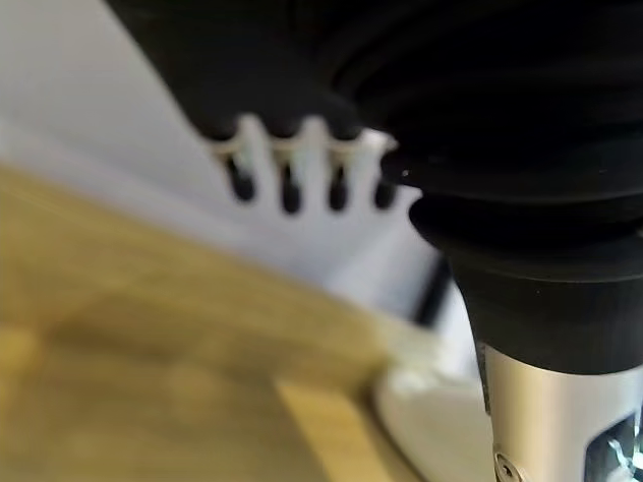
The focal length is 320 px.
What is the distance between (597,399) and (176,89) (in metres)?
0.150

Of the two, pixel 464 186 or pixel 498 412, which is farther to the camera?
pixel 498 412

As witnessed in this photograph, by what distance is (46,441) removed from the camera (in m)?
0.169

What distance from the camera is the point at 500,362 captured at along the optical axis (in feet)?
0.318

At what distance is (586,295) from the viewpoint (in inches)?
2.87

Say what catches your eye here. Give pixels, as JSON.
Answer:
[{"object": "pale slipper", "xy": [424, 424]}]

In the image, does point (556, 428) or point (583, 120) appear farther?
point (556, 428)

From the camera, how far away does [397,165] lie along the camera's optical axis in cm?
7.3

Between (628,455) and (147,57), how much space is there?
0.587 ft

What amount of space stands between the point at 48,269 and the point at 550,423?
0.259m

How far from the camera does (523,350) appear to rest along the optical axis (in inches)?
3.44

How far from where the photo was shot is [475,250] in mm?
73

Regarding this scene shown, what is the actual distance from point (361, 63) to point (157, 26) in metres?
0.048

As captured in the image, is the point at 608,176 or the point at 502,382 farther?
the point at 502,382

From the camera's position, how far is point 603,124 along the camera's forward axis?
0.052m

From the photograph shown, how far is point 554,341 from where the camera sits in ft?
0.266

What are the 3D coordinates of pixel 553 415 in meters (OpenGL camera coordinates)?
(0.069, -0.052, -0.090)

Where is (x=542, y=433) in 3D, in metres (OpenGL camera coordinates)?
(0.068, -0.059, -0.093)
